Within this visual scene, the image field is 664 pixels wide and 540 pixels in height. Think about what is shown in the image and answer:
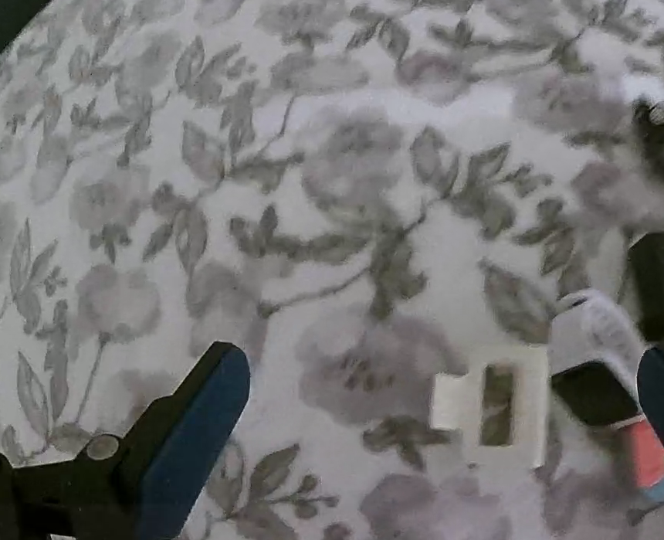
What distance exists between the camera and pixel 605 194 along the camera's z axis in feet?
0.733

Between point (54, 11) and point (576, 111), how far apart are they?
0.560m

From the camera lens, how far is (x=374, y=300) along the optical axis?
0.232m

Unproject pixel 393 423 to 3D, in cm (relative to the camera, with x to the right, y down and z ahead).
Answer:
(2.6, 7.1, 20.9)

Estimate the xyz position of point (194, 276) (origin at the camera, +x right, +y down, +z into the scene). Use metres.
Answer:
(-0.077, 0.005, 0.258)

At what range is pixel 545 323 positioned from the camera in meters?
0.209

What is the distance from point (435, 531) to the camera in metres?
0.187

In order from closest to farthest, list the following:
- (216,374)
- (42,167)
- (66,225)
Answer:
1. (216,374)
2. (66,225)
3. (42,167)

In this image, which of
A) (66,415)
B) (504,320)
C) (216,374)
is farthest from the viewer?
(66,415)

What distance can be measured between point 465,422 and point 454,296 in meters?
0.065

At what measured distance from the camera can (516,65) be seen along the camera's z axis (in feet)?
0.874

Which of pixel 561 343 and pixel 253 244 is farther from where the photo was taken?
pixel 253 244

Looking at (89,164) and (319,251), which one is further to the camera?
(89,164)

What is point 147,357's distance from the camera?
24.7cm

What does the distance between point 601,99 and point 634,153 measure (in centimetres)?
4.0

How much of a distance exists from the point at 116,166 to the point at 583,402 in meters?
0.312

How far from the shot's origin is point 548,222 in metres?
0.225

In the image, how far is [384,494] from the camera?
0.199 meters

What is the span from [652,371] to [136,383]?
24.1cm

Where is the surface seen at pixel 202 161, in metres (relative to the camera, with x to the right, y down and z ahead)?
(-0.083, -0.065, 0.287)

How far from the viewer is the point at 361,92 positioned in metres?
0.268

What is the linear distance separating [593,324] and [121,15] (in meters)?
0.465

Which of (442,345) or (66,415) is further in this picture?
(66,415)
